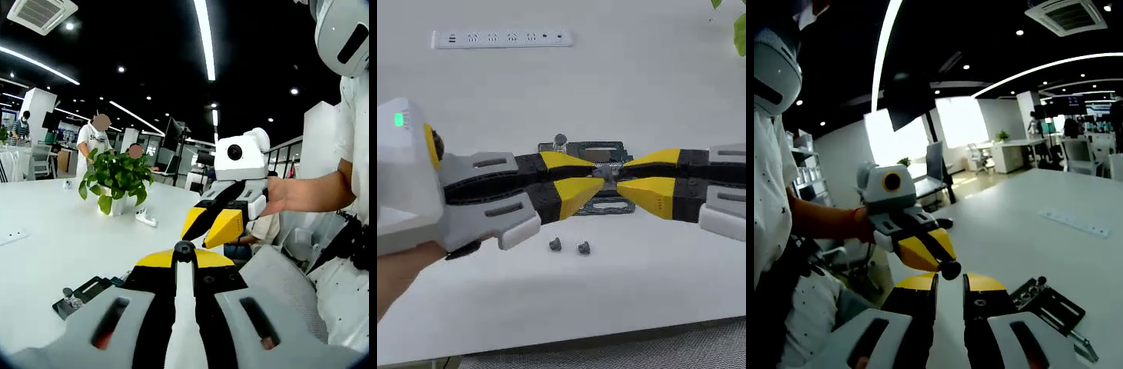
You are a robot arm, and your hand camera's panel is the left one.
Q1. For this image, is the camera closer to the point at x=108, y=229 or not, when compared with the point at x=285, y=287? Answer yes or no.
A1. no

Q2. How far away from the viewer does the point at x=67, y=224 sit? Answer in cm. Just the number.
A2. 45

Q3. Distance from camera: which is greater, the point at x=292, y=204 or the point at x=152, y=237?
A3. point at x=152, y=237

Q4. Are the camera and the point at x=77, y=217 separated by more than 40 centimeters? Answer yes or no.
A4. yes

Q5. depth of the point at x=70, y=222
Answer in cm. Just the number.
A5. 48

